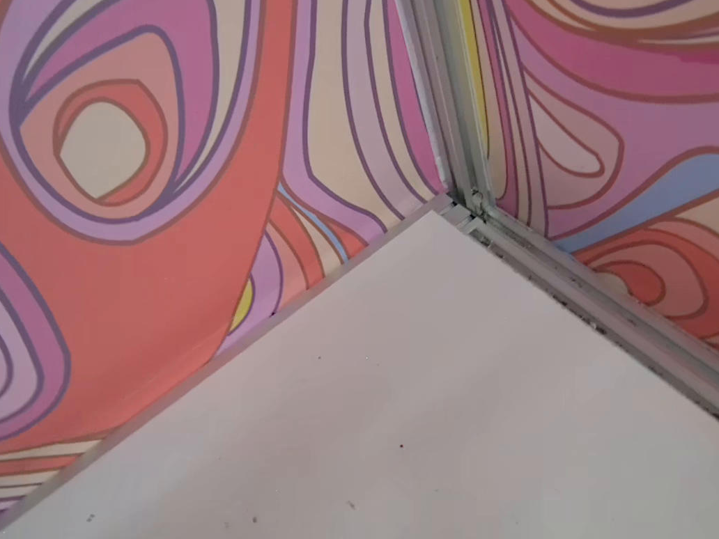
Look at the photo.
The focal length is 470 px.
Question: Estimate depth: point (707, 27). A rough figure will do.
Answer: 8in

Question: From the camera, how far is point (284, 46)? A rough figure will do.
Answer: 15in

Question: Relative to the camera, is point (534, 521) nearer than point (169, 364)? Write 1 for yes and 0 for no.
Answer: 1

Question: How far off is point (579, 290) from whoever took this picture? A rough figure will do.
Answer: 14in

